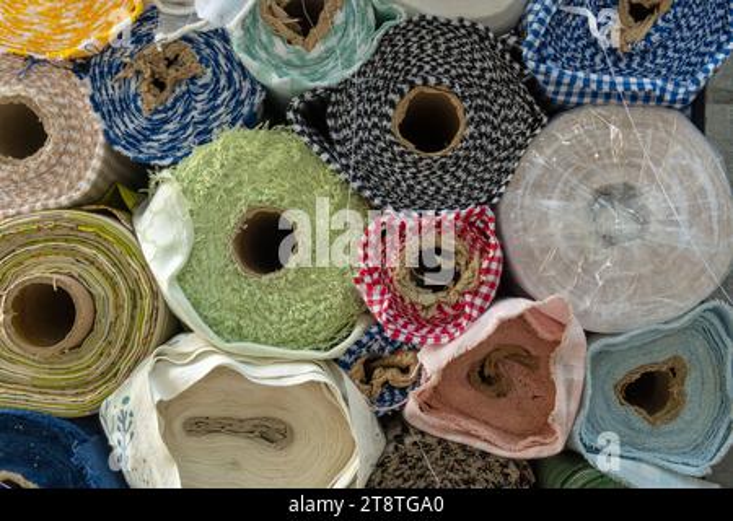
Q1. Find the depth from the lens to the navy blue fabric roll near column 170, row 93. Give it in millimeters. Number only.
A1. 846

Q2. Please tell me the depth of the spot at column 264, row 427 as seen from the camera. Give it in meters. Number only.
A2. 0.835

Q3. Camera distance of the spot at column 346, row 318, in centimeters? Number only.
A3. 84.4

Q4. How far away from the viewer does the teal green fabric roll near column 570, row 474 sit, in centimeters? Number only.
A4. 85.6

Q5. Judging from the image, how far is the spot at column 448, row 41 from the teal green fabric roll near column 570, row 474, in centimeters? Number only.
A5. 29.3

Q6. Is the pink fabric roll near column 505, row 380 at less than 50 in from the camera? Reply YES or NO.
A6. YES.

